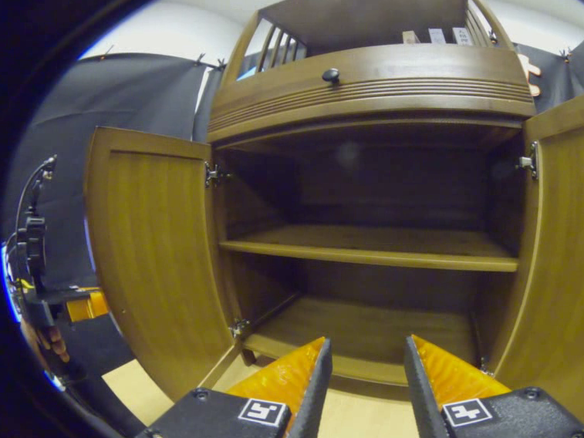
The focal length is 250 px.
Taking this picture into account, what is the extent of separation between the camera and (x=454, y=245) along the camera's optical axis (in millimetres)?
366

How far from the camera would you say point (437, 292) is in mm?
585

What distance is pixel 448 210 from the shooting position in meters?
0.543

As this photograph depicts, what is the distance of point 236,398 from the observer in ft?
0.229

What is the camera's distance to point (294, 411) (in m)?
0.067

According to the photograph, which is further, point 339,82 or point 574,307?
point 339,82

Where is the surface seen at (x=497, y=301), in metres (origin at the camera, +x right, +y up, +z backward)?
(0.357, -0.166, -0.303)

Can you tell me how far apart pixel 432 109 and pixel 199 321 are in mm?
599

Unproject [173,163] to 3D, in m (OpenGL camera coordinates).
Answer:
(-0.226, 0.117, -0.415)

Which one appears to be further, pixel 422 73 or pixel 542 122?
pixel 422 73

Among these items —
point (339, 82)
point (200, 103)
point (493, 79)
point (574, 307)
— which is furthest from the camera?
point (200, 103)

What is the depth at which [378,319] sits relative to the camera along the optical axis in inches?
23.78

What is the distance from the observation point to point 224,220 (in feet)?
1.741

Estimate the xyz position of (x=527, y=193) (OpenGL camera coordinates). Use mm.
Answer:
(299, 51, -213)

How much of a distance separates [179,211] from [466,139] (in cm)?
55.8

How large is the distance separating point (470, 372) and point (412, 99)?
35.4 centimetres

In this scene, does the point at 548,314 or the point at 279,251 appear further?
the point at 279,251

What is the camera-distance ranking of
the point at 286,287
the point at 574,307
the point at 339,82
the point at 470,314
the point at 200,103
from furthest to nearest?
the point at 200,103 > the point at 286,287 > the point at 470,314 > the point at 339,82 > the point at 574,307

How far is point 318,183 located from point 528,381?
724 millimetres

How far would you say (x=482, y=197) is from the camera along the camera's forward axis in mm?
487

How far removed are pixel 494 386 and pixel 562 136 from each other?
0.276 metres

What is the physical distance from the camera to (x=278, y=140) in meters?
0.463

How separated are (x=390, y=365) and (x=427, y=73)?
2.008 ft
